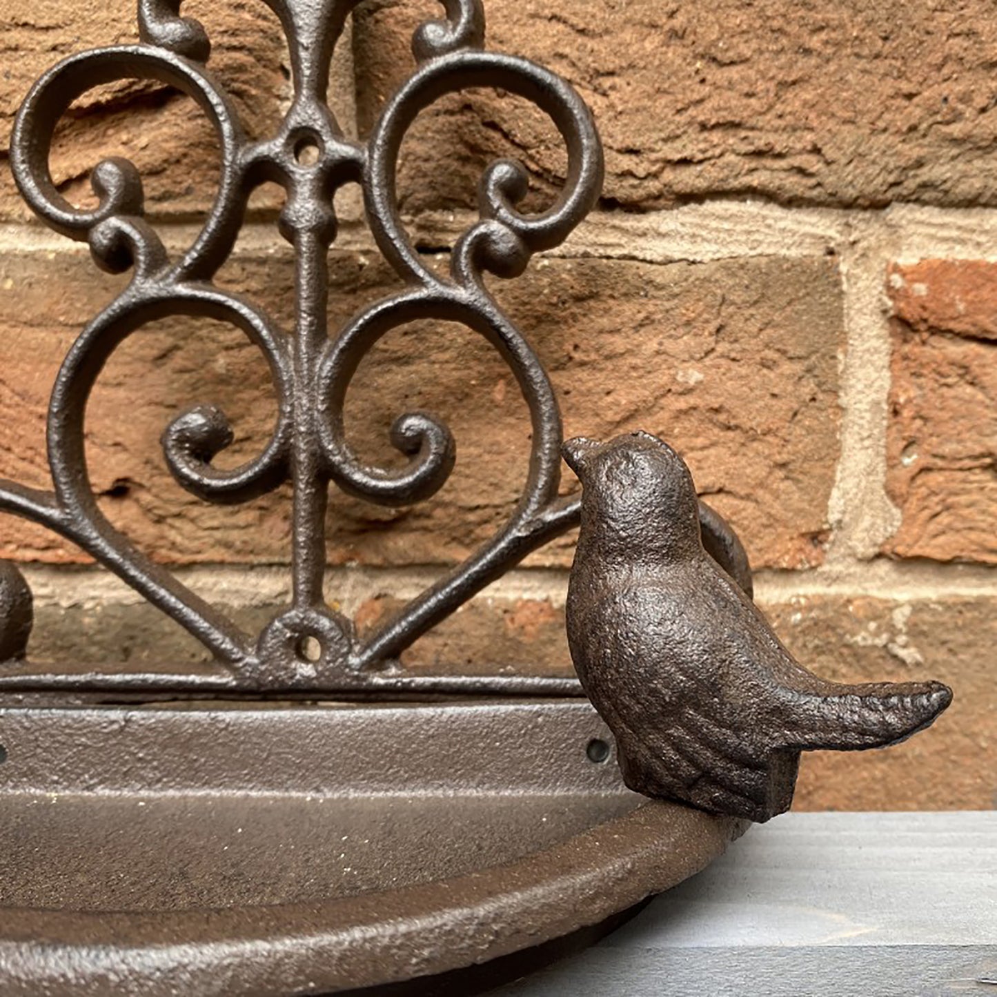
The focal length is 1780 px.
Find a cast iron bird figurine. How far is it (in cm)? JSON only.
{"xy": [698, 651], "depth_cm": 31.2}
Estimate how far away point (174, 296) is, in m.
0.39
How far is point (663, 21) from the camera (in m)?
0.42
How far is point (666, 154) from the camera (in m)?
0.42
